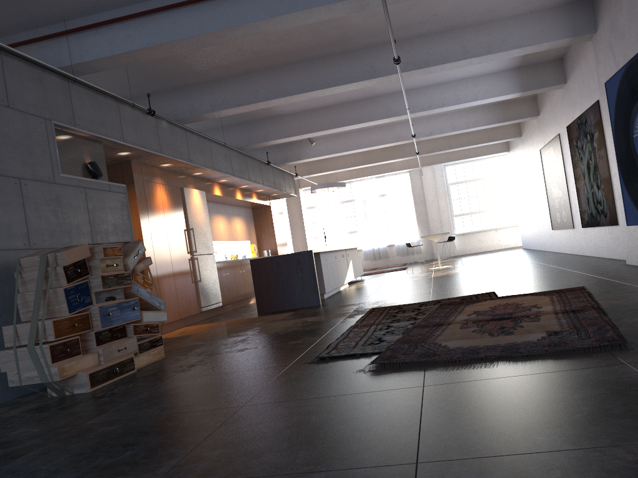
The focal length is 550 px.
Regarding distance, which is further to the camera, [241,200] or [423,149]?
[423,149]

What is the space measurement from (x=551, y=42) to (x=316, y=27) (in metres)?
3.53

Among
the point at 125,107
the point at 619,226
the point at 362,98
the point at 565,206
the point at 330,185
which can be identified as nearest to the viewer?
the point at 125,107

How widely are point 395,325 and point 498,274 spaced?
5.24m

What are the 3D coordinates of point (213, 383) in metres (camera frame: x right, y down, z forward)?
(-0.98, 1.01, 4.18)

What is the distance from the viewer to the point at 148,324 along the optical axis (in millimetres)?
5829

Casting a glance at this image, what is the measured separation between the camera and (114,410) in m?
3.79

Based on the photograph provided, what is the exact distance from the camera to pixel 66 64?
6391 millimetres

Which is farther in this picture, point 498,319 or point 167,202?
point 167,202

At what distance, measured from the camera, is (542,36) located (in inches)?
325

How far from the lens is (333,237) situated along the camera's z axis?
918 inches

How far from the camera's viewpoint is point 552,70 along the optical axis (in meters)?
11.0

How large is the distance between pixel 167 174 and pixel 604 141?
739 cm

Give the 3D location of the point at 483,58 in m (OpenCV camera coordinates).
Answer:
(2.17, -2.97, 8.53)

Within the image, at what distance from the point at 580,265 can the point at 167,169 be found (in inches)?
285

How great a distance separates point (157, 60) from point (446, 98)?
5888mm

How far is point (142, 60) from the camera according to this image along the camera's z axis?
6585mm

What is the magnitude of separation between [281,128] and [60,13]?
6028mm

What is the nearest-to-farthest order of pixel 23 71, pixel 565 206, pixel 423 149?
pixel 23 71, pixel 565 206, pixel 423 149

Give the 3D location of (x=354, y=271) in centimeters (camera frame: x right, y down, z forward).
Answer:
(33, 55, 1457)

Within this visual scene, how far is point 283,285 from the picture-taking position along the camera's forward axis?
31.5 ft

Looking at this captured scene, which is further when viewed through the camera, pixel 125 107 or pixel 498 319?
pixel 125 107

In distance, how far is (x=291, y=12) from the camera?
593cm
